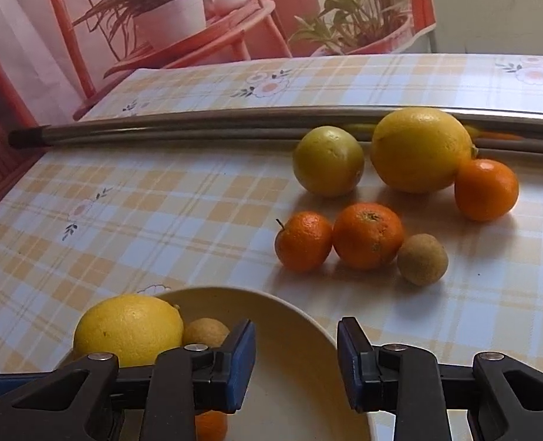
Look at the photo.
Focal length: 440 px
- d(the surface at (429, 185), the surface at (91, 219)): 293 millimetres
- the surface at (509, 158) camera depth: 261 millimetres
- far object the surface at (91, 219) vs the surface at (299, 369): The surface at (91, 219)
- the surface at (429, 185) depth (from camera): 247 millimetres
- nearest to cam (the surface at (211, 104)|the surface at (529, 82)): The surface at (529, 82)
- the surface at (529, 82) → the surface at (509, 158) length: 114 millimetres
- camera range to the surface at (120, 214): 369 millimetres
